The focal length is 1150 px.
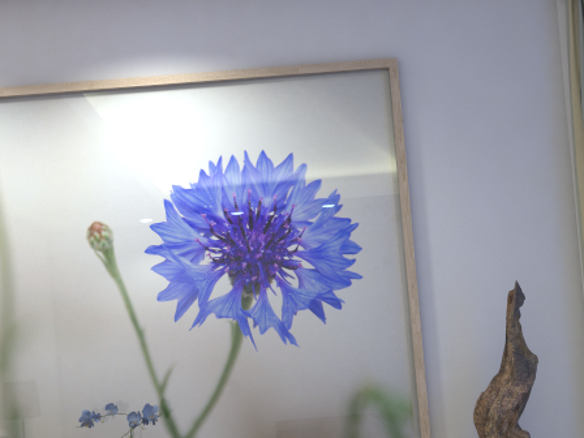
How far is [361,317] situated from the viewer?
3.92 metres

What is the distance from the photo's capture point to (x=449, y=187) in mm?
3982

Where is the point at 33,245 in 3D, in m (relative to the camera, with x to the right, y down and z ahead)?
(-0.87, 0.09, 3.95)

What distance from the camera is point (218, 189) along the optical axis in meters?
3.97

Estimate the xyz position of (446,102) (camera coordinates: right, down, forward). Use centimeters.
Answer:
(53, -40, 401)

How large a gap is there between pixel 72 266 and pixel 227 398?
0.69 metres

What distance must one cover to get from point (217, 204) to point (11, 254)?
715 millimetres

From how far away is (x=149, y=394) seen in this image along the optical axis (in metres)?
3.89

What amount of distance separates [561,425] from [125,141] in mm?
1778

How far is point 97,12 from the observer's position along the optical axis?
4.05m

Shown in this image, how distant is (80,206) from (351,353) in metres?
1.05

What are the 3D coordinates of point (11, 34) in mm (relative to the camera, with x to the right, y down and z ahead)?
(-956, -624, 4045)

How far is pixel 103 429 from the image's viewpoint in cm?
388

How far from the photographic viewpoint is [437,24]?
4.05 metres

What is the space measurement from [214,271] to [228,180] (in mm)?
315

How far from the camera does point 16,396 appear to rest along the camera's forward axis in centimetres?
389

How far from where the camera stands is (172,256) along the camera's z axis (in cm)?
395

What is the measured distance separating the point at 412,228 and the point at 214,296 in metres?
0.72
